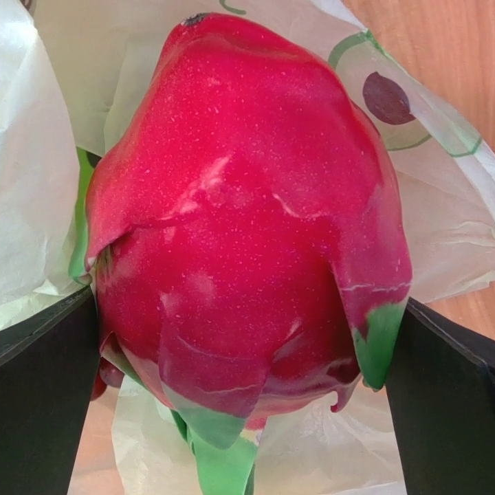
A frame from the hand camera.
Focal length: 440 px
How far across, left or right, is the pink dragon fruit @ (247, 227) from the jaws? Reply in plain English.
It's 0.003 m right.

